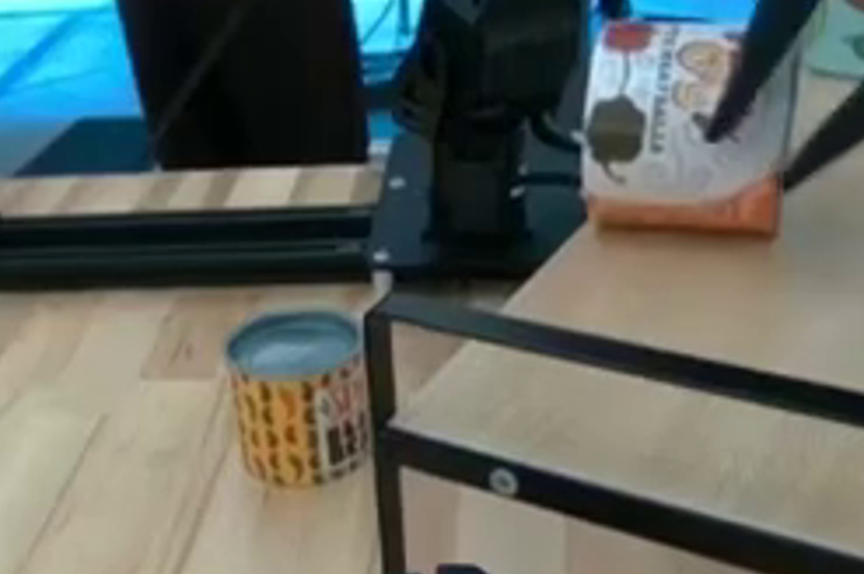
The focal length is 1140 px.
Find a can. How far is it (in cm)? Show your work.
Pixel: (295, 351)
Endpoints: (289, 311), (311, 485)
Size in pixels = sqrt((311 - 289)^2 + (485 - 311)^2) = 175 px
Actual size: about 8.1 cm
Depth = focal length * actual size / size in pixels = 1140 * 8.1 / 175 = 52.8 cm
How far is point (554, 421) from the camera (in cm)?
28.1
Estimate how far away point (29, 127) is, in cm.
327.9
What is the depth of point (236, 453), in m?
0.539
